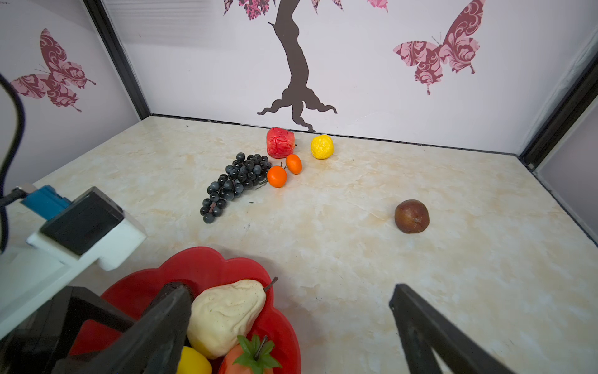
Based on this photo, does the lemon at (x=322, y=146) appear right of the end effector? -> Yes
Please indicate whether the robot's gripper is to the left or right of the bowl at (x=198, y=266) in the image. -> Right
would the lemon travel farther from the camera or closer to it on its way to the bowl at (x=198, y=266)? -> Closer
